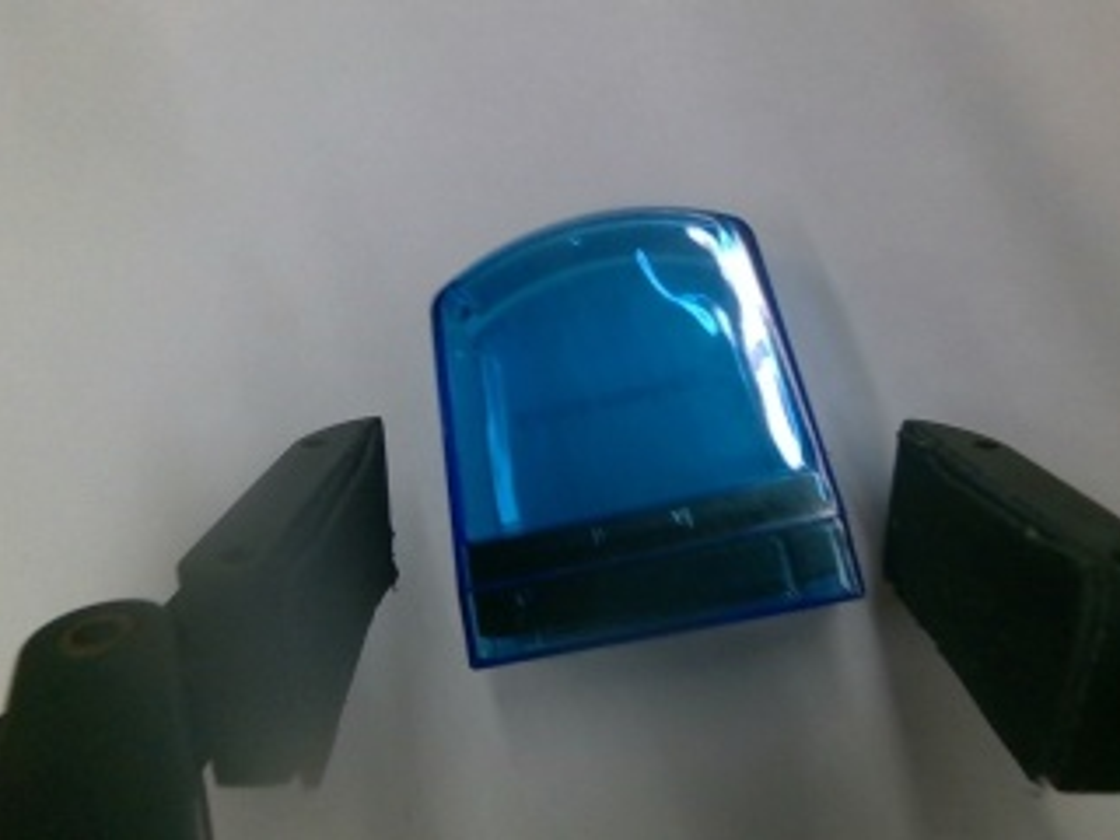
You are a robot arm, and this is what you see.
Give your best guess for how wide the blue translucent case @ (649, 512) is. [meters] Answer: Maybe 0.046 meters.
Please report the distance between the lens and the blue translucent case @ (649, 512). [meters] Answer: Roughly 0.095 meters from the viewpoint.
